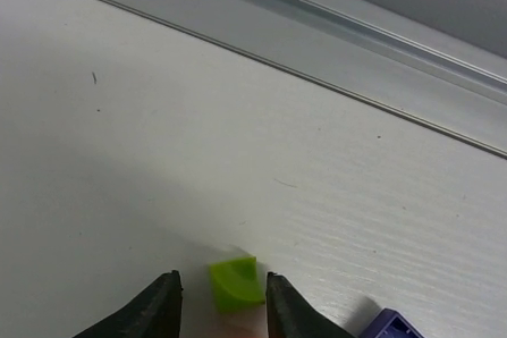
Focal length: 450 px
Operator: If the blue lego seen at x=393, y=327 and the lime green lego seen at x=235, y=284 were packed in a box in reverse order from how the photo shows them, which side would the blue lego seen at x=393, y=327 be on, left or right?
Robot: Left.
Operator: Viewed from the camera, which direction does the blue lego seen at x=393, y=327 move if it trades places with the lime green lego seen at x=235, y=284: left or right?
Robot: Left.
